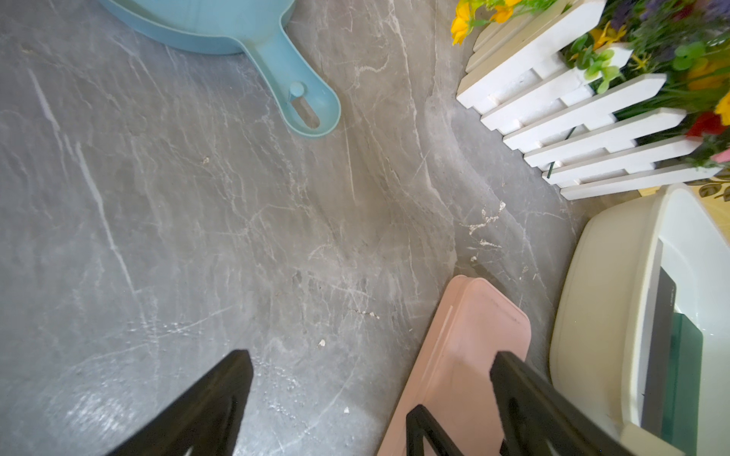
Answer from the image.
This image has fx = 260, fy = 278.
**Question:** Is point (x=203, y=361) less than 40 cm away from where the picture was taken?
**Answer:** yes

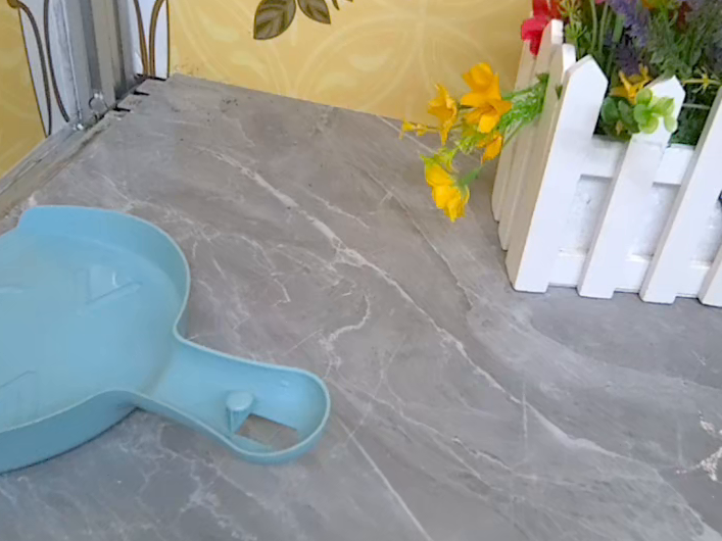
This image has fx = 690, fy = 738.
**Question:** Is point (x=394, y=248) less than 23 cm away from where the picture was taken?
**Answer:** no

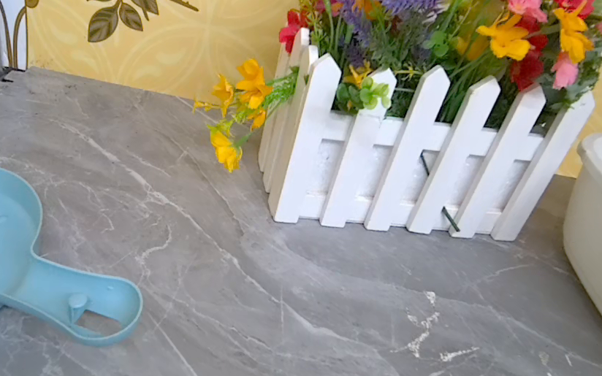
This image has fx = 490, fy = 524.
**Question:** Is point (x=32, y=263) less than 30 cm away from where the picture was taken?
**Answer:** yes

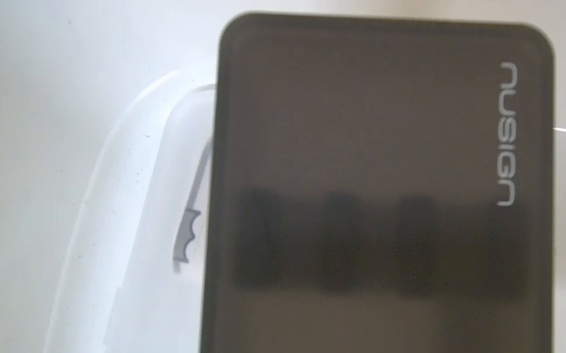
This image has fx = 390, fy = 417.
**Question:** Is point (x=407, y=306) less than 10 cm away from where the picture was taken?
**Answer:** yes

